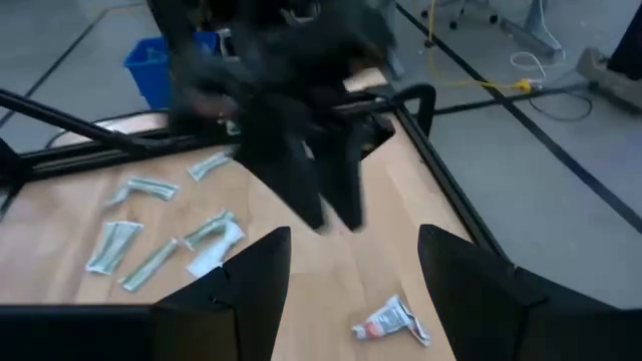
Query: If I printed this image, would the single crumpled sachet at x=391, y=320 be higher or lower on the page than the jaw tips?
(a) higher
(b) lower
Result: b
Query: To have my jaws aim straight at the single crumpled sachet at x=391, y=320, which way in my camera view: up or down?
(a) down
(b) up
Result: a
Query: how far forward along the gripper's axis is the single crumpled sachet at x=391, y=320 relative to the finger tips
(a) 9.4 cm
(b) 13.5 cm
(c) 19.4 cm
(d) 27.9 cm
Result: c
